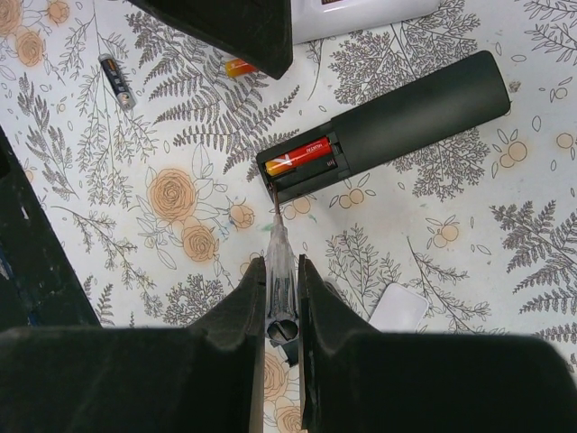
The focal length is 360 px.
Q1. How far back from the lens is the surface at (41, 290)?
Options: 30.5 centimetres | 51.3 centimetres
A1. 30.5 centimetres

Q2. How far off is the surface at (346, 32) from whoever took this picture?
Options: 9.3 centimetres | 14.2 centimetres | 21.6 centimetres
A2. 21.6 centimetres

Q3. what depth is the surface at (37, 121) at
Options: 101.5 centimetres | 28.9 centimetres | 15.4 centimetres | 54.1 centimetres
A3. 28.9 centimetres

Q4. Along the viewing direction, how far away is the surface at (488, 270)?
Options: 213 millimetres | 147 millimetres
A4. 213 millimetres

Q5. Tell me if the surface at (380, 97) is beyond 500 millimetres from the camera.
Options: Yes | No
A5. No

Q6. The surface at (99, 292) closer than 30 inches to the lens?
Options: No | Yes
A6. Yes

